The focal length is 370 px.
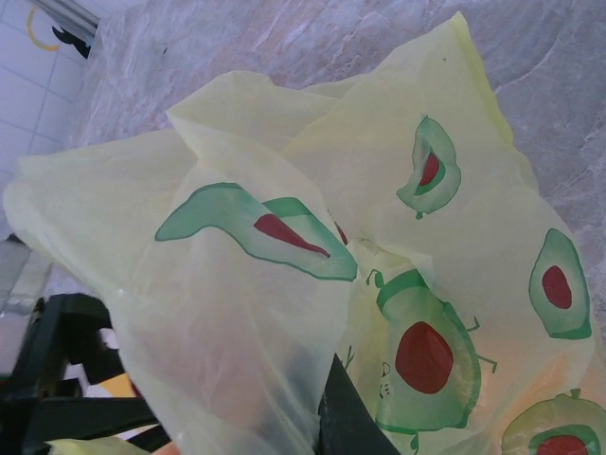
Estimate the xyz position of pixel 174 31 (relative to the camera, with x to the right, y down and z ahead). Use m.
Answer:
(-0.192, -0.286, 0.535)

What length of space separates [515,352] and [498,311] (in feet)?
0.08

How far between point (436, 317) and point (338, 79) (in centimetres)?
23.5

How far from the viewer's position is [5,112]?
0.65 m

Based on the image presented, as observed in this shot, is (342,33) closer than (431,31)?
No

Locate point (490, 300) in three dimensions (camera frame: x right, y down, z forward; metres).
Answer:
(0.115, 0.046, 0.231)

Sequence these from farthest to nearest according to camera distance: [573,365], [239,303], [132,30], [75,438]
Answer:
[132,30], [573,365], [75,438], [239,303]

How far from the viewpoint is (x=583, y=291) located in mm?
211

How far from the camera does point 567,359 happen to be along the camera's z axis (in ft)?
0.69

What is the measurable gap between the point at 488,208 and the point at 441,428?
0.14 meters

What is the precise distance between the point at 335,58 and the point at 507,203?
8.50 inches

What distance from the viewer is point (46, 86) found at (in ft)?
2.27

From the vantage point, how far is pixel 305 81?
37.4cm

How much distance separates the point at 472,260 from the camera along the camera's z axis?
0.24 m

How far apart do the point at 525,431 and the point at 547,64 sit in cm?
23.8

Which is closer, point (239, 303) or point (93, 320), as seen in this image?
point (239, 303)

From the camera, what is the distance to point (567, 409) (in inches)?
8.23

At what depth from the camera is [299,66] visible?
38.3cm

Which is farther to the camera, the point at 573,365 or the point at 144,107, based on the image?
the point at 144,107

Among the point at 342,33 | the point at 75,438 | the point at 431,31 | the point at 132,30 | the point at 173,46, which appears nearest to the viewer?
the point at 75,438

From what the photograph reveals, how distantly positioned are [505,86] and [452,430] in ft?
0.77

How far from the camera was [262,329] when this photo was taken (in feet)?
0.29

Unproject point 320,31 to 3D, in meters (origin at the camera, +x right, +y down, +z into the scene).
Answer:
(0.014, -0.201, 0.378)
